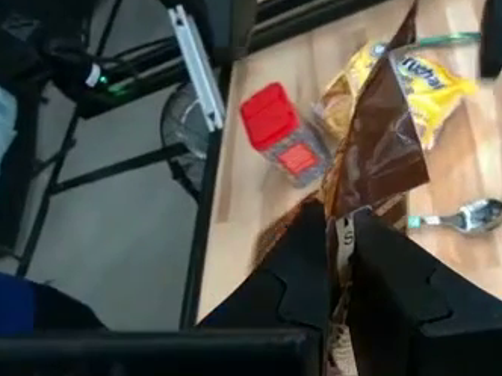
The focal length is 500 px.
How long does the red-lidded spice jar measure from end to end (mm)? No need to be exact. 98
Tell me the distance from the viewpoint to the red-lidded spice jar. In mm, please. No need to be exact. 425
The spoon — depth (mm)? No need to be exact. 366
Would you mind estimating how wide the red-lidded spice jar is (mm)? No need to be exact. 46
